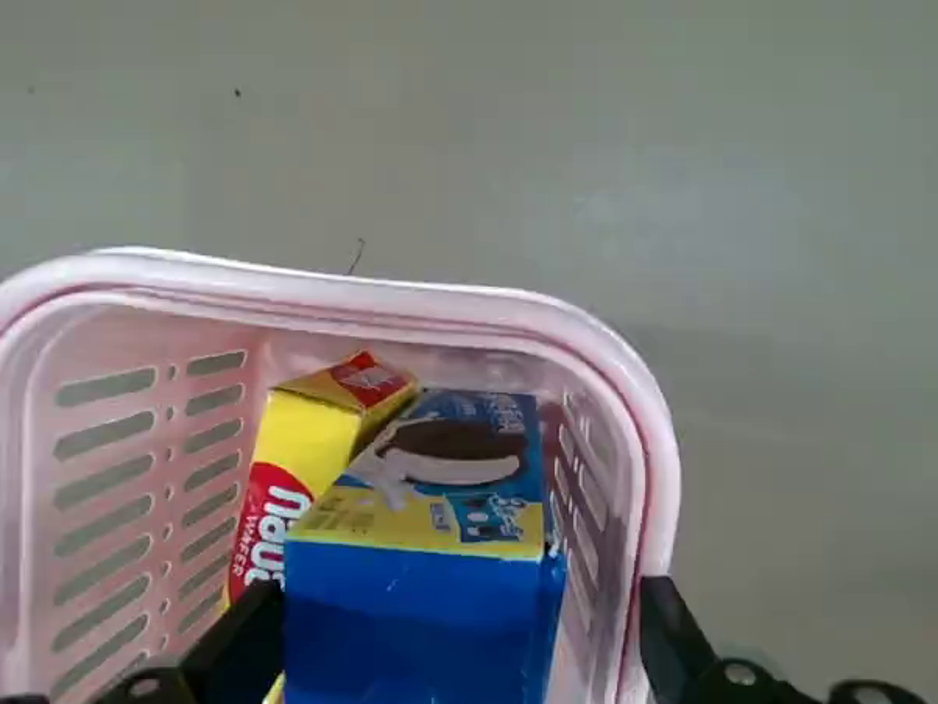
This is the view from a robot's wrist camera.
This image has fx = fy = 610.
Operator question: is the yellow packet located at (296, 477) to the gripper's left in this view? (Y/N)
Answer:
Y
does the blue packet located at (419, 616) fall within 4 cm of gripper tips
(Y/N)
Answer:
Y
Estimate the distance between the camera and the yellow packet located at (296, 477).
Answer:
Roughly 22.2 cm.
What's the tool-frame vertical offset between the gripper's line and the yellow packet located at (296, 477)?
Answer:
Jog 0.7 cm up.
